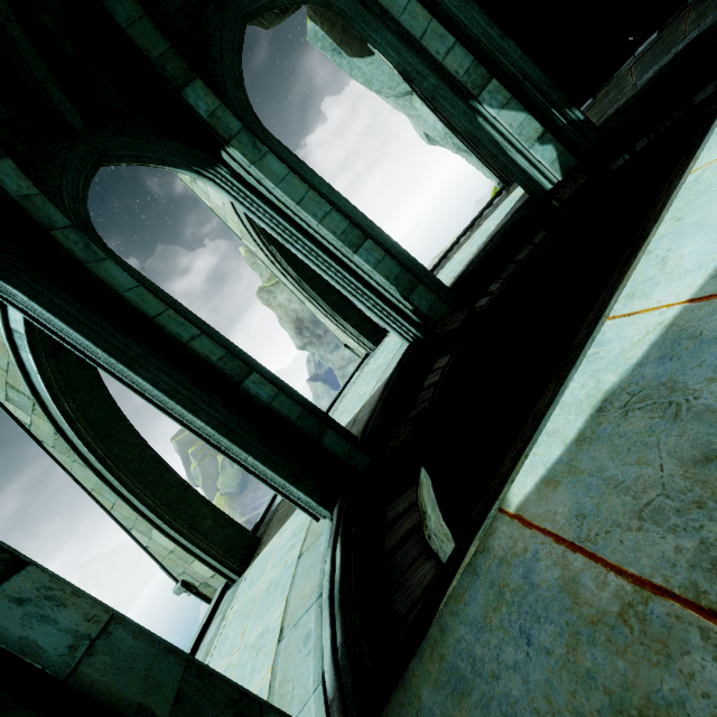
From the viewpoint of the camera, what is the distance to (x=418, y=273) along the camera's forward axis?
657 cm

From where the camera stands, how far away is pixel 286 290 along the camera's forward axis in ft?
168

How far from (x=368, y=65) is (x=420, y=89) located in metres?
3.68

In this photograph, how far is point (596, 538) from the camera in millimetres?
1683

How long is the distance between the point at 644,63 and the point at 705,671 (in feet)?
29.5

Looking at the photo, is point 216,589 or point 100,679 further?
point 216,589

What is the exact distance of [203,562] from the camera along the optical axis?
601cm

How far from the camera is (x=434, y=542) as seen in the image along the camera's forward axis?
10.7 ft

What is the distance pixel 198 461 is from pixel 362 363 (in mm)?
68376

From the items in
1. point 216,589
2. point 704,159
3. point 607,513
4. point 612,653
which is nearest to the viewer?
point 612,653

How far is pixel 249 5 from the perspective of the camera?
5.77m

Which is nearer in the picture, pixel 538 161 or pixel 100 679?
pixel 100 679

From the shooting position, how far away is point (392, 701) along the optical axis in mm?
2018

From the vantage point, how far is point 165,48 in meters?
5.16

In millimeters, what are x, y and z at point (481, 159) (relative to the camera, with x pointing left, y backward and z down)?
(-3176, -9281, -5148)

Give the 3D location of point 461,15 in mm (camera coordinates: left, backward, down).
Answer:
(-1557, -5445, -5216)

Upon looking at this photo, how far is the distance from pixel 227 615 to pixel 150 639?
464 cm

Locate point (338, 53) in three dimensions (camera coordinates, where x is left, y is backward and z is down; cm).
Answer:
(50, -916, -780)

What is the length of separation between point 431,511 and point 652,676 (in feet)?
8.03

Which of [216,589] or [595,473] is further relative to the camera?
[216,589]

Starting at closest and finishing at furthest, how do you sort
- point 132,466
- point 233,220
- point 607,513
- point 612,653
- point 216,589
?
point 612,653
point 607,513
point 132,466
point 216,589
point 233,220

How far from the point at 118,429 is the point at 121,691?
16.9 ft

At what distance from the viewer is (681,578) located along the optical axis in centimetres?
133
